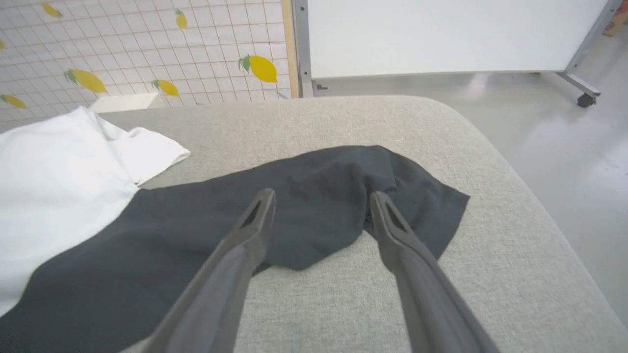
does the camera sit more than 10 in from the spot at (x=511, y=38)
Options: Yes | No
Yes
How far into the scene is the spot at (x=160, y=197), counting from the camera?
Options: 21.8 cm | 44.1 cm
21.8 cm
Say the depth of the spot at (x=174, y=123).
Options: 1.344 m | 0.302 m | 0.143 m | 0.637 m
0.302 m
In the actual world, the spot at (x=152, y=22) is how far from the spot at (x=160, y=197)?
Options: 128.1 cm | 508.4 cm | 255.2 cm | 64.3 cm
64.3 cm
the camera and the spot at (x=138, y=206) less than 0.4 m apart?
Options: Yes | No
Yes
